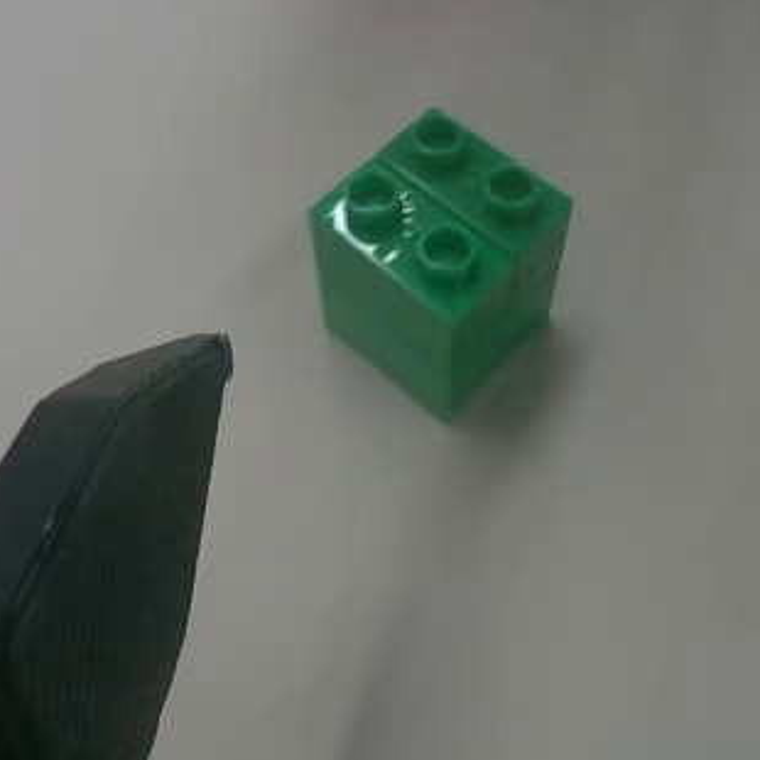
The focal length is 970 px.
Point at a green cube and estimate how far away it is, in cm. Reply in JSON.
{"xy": [442, 239], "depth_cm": 15.3}
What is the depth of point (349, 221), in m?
0.15
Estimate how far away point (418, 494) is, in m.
0.16
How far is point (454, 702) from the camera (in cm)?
14.4
